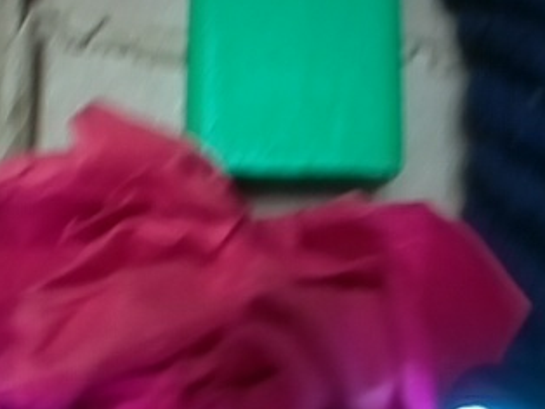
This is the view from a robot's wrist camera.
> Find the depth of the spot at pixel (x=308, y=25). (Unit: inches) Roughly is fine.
3
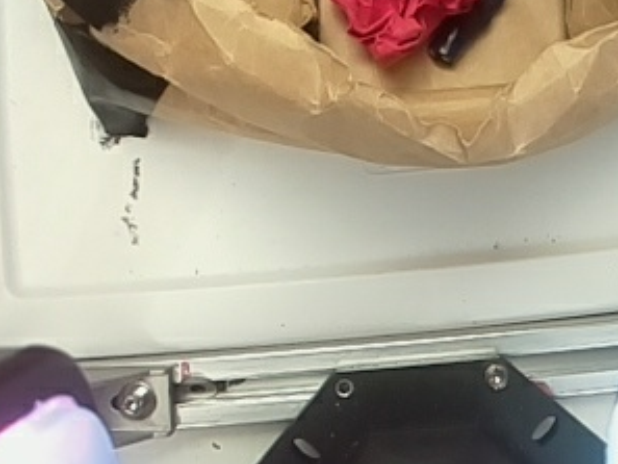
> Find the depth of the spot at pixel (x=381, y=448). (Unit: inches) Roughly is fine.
10
